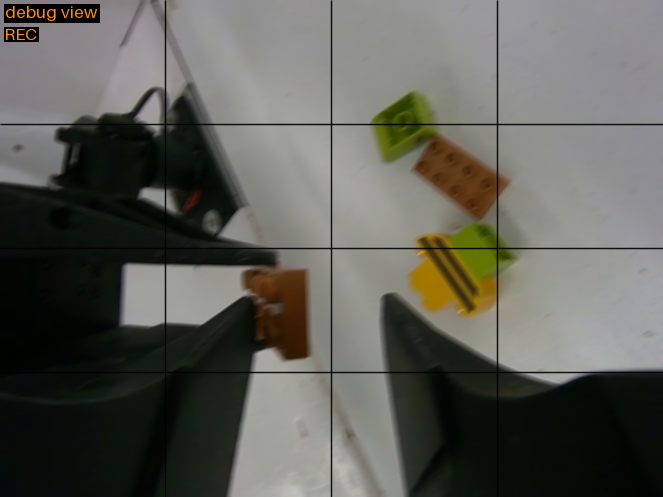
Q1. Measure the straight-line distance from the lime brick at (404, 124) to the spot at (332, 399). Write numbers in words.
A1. ten inches

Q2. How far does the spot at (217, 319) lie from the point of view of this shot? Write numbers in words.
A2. five inches

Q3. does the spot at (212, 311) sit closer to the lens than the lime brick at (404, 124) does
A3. no

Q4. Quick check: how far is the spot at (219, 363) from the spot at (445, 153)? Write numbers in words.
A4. nine inches

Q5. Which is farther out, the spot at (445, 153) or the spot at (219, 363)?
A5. the spot at (445, 153)

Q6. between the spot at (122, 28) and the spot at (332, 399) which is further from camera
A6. the spot at (122, 28)

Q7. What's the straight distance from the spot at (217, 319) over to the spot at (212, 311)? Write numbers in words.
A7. sixteen inches

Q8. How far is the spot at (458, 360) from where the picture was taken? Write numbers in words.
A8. three inches

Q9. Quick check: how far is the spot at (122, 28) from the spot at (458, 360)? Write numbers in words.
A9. twenty-nine inches

